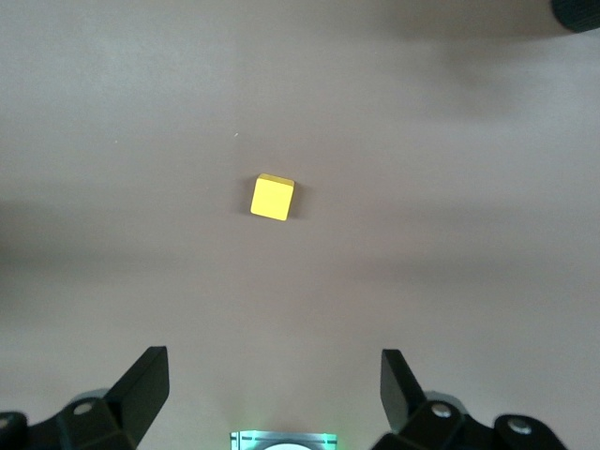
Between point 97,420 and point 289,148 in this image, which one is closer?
point 97,420

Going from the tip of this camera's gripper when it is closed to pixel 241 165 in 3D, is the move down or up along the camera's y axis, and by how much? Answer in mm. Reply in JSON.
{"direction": "up", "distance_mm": 148}

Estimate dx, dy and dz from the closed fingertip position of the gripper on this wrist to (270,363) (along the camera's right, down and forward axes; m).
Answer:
(-0.044, 0.174, 0.455)

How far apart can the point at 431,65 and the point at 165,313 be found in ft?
1.797

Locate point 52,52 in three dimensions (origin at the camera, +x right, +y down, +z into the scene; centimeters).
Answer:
(-33.5, -23.3, 48.3)

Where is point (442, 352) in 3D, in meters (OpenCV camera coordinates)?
(0.236, 0.214, 0.611)

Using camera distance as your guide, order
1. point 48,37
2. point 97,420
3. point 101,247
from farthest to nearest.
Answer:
point 101,247
point 48,37
point 97,420

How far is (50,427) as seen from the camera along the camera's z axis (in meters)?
0.105

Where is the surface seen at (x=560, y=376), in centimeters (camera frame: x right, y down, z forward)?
(44.7, 26.0, 62.3)

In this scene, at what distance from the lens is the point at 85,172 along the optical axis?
0.528 metres

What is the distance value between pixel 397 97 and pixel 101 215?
465 mm

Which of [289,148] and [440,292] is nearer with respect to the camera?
[289,148]

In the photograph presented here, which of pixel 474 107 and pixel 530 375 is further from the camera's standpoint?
pixel 530 375

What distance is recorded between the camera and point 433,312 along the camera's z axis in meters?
0.589

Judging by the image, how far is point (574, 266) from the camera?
0.565 m

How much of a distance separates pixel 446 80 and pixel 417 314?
357 mm

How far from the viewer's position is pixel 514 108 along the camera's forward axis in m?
0.499

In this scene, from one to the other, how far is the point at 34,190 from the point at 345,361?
55.8cm

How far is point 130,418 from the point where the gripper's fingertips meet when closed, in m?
0.065

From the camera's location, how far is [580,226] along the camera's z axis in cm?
54.6

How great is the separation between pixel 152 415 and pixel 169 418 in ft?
2.036

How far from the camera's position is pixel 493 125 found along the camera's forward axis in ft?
1.659

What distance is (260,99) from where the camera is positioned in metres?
0.498

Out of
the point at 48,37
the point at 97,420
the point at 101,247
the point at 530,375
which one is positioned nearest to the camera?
the point at 97,420

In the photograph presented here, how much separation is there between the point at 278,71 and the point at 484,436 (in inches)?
18.82

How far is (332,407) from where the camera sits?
645mm

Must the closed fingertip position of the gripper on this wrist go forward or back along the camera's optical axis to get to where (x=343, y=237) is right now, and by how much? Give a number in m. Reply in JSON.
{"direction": "forward", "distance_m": 0.390}
